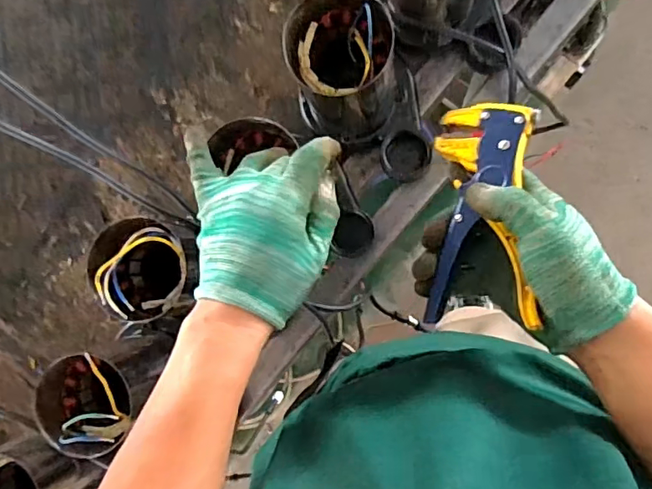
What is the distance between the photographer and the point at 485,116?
0.398m

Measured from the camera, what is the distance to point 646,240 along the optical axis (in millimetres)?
1182

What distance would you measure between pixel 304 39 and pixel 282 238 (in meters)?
0.208

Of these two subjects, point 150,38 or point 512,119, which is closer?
point 512,119

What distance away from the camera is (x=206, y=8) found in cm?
63.3

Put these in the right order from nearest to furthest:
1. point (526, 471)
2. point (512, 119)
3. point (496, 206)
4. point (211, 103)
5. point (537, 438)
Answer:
point (526, 471) → point (537, 438) → point (496, 206) → point (512, 119) → point (211, 103)

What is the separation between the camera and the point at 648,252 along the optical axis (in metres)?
1.184

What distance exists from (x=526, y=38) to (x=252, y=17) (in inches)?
12.23

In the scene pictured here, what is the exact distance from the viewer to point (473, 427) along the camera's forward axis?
1.067 ft

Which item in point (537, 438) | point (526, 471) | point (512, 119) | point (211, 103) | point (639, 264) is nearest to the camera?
point (526, 471)

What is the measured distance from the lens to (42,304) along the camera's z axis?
658 mm

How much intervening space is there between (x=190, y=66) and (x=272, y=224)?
35.9cm

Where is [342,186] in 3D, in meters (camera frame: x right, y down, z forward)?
(0.018, -0.063, 0.580)

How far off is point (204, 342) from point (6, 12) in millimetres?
555

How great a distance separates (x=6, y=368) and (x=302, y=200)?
1.711 feet

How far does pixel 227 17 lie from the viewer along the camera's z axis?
63.1 cm

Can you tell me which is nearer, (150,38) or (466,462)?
(466,462)

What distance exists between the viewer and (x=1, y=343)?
0.660 m

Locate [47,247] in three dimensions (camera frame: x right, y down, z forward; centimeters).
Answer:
(-34.3, 0.3, 65.5)

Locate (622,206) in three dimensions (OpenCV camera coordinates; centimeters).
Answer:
(67.4, -8.5, 120.4)

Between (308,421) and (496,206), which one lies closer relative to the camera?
(496,206)

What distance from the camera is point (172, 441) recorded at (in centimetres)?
33.7

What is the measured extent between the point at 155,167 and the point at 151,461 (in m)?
0.394
